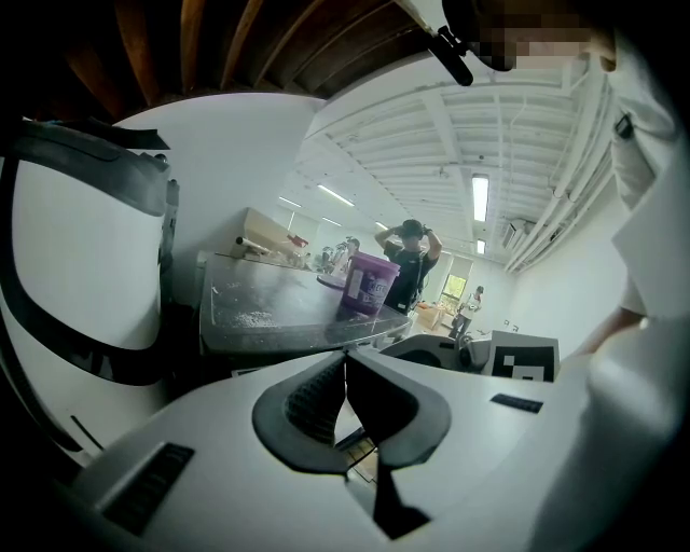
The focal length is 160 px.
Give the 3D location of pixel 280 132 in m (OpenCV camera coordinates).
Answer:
(-0.592, -1.317, 1.180)

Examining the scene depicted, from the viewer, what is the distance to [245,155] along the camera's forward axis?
1.080 m

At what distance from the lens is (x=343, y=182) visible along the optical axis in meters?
3.582

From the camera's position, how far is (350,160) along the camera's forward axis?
2507 millimetres

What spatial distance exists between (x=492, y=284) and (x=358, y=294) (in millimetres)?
5045

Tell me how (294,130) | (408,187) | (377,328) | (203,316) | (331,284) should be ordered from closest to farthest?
1. (203,316)
2. (377,328)
3. (331,284)
4. (294,130)
5. (408,187)

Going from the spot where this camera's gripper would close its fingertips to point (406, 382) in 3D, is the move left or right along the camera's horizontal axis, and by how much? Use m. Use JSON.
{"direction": "right", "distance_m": 0.019}

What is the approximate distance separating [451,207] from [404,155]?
1596 mm

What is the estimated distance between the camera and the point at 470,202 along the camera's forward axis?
2.104 metres

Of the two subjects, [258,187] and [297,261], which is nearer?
[297,261]

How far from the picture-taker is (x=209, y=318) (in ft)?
0.619

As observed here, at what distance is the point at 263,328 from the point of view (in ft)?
0.749

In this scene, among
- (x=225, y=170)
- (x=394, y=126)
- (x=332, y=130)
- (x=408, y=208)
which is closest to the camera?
(x=225, y=170)

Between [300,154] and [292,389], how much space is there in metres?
3.781

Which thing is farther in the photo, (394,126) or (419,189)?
(419,189)

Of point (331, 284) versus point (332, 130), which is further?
point (332, 130)

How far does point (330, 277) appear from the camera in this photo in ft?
2.506

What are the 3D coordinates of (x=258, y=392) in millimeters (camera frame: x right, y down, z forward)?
(-34, 48, 52)

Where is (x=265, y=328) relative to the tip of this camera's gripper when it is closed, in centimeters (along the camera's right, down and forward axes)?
(-12.9, 3.2, 12.0)

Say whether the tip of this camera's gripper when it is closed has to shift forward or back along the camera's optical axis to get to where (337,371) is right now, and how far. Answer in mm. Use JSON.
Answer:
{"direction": "back", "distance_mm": 24}

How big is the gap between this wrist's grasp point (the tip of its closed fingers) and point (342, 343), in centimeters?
17.3

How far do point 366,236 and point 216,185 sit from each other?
3855mm

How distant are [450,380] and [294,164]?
4.324 m

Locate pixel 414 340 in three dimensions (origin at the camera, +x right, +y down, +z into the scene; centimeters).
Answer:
(8.3, 8.0, 17.5)

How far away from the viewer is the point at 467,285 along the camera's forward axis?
404.6 centimetres

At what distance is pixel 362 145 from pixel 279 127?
141.7 centimetres

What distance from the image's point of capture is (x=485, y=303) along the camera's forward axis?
3552 mm
